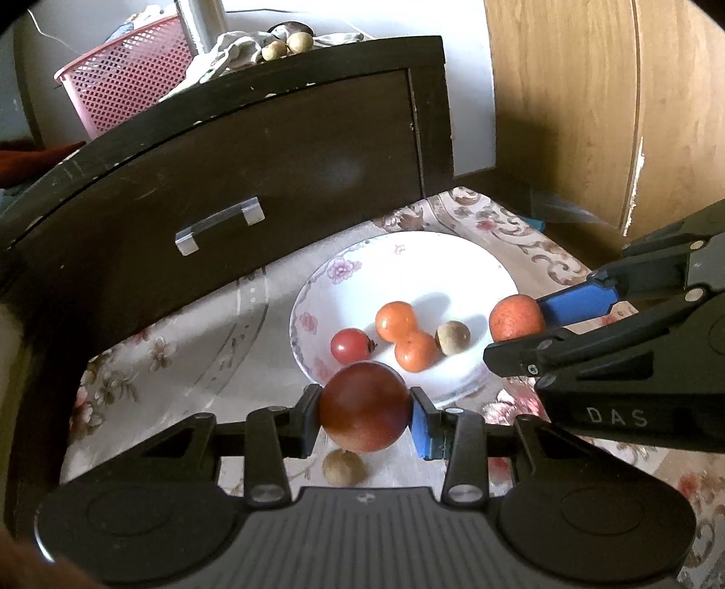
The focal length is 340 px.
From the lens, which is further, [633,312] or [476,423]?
[633,312]

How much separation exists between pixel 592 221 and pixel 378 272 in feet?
2.101

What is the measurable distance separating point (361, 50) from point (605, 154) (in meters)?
0.582

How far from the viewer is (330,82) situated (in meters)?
0.264

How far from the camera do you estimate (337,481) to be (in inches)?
7.63

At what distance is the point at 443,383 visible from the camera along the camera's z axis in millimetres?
233

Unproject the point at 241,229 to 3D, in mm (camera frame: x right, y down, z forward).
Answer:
(-125, -86, 319)

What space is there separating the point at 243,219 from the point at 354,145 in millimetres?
135

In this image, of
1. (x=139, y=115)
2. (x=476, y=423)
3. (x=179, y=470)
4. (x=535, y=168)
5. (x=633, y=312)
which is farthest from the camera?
(x=535, y=168)

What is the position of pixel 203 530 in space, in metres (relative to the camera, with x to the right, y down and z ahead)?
(-0.029, 0.038, 0.046)

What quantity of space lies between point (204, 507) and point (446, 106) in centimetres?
40.0

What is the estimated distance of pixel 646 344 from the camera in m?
0.068

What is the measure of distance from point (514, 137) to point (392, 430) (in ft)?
2.956

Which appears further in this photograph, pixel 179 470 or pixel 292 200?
pixel 292 200

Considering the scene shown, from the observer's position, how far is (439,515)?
0.054m

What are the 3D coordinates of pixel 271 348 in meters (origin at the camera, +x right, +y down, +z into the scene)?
(-0.085, 0.032, 0.300)

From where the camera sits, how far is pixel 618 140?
466 millimetres

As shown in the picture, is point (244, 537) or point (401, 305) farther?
point (401, 305)

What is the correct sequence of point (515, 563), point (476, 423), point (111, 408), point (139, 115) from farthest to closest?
point (111, 408), point (139, 115), point (476, 423), point (515, 563)

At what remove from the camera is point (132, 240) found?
0.272 m

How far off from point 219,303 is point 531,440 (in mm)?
331

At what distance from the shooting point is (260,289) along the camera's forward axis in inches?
13.46

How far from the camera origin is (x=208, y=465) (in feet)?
0.239
